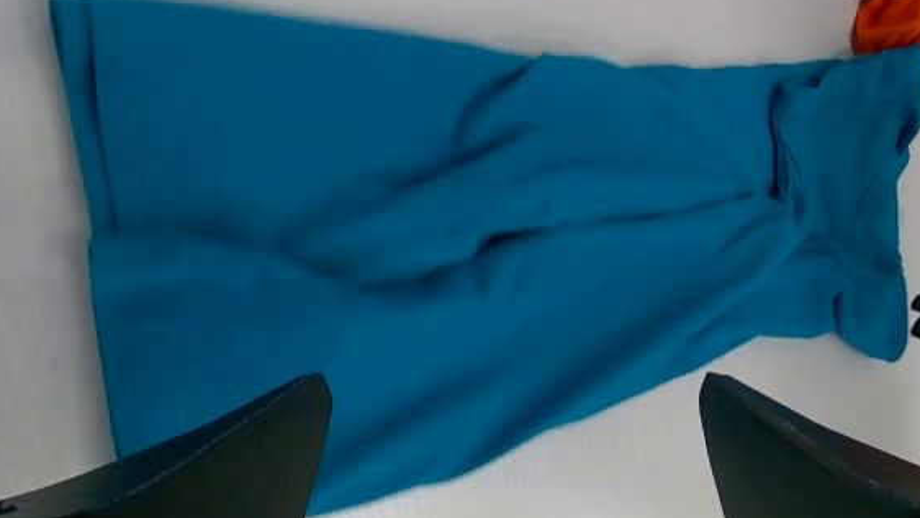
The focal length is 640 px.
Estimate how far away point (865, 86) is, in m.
0.474
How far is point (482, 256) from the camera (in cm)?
27.3
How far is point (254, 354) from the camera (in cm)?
22.4
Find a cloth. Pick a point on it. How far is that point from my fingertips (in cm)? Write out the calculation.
Where the fingertips would meet: at (511, 389), depth ≈ 14.9 cm
Cloth: at (500, 240), depth ≈ 28.3 cm
Ahead = object depth − fingertip depth = 28.3 − 14.9 = 13.4 cm
Right of the fingertips ≈ -0.7 cm
Down from the fingertips ≈ -5.0 cm
Distance = √(ahead² + right² + down²) = √(13.4² + (-0.7)² + (-5.0)²) = 14.3 cm
